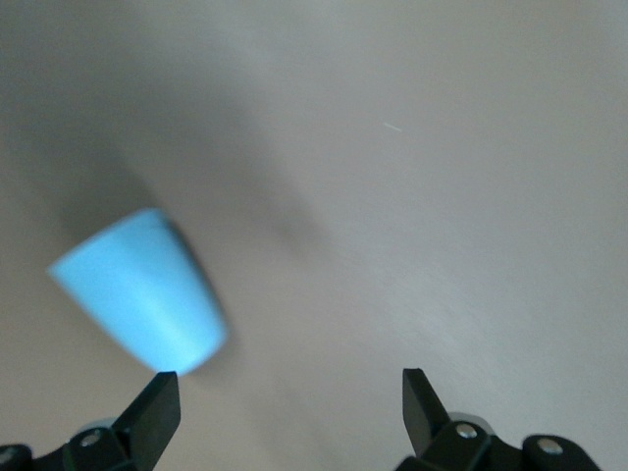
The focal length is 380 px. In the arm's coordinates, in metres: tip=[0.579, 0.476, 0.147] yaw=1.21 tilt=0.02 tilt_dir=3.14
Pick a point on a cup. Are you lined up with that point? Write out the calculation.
Cup: pixel (137, 305)
Spot straight below the gripper: (302, 292)
Offset right in the image ≈ -0.106 m
Offset up in the image ≈ 0.007 m, after correcting for the viewing angle (in raw pixels, the point is below the landing spot)
Image right, in the arm's axes = (cos(yaw), sin(yaw)) = (cos(1.21), sin(1.21)) = (0.353, 0.936)
Image up, in the arm's axes = (-sin(yaw), cos(yaw)) = (-0.936, 0.353)
Move = offset right × image right + offset up × image up = -0.106 × (0.353, 0.936) + 0.007 × (-0.936, 0.353) = (-0.044, -0.097) m
Target = tip + move = (0.579, 0.476) + (-0.044, -0.097) = (0.535, 0.379) m
Length of the move = √((-0.044)² + (-0.097)²) = 0.107 m
Lined up (within 0.02 m)? 0.107 ≥ 0.02, so no
